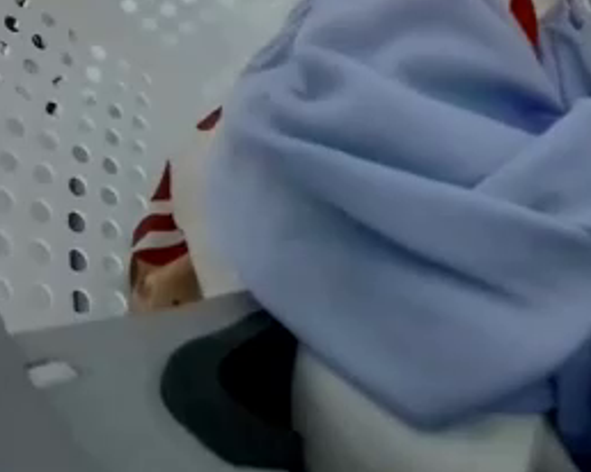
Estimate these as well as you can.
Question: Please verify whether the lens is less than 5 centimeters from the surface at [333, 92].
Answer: No

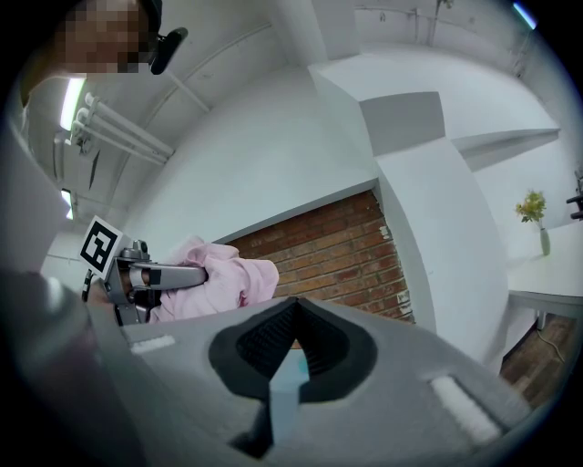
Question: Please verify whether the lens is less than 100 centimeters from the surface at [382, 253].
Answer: Yes

